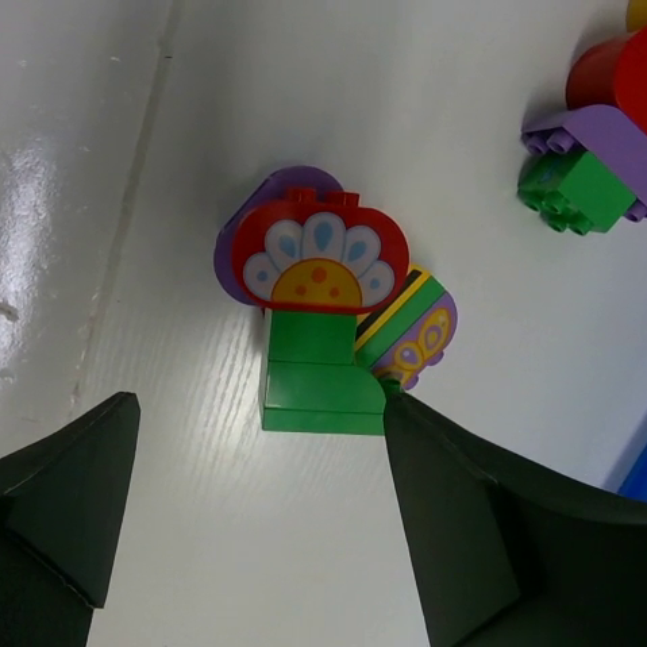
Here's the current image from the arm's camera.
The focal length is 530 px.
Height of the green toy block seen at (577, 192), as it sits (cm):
3.0
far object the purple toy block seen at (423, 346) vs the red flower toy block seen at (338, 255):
purple toy block
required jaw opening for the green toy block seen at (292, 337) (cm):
1.8
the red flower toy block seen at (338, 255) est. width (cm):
3.9
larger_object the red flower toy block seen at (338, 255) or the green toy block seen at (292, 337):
red flower toy block
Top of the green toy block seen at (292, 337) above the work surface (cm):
5.9
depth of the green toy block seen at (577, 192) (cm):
21.8
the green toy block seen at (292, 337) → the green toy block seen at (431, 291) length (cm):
7.1
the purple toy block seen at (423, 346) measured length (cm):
3.8
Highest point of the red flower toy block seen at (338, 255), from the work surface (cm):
5.9
